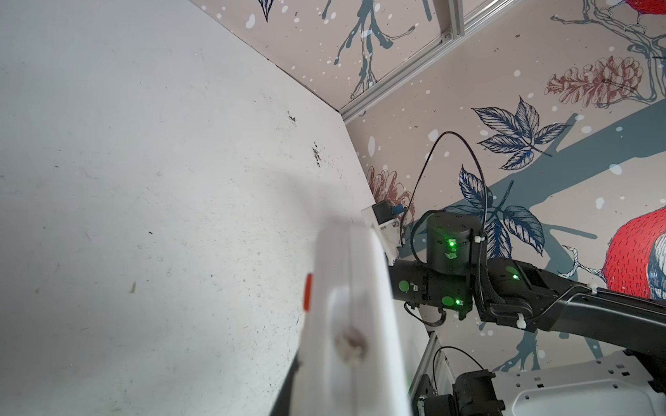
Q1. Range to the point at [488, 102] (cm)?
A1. Approximately 72.0cm.

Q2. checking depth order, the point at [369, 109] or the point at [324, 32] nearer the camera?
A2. The point at [324, 32].

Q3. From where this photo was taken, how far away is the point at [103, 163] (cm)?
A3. Approximately 22.7cm.

